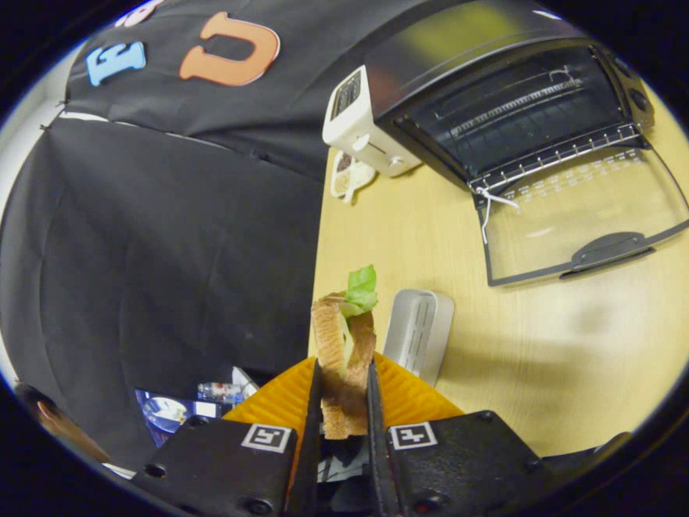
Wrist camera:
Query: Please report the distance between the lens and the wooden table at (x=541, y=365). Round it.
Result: 7 in
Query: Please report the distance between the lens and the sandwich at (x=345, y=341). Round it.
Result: 5 in
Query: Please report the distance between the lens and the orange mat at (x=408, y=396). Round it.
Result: 4 in
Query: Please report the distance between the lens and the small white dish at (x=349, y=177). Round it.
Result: 24 in
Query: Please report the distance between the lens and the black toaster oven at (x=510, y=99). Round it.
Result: 6 in
